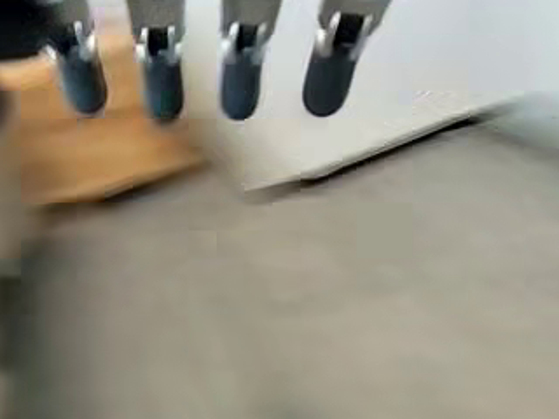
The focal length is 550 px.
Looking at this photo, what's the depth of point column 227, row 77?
6.9 inches.

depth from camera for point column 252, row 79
6.9 inches.

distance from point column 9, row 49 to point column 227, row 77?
4.2 inches.

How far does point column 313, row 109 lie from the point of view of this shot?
7.2 inches.

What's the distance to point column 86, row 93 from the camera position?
6.9 inches.

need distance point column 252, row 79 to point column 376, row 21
1.7 inches.

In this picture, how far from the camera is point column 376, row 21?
5.9 inches.

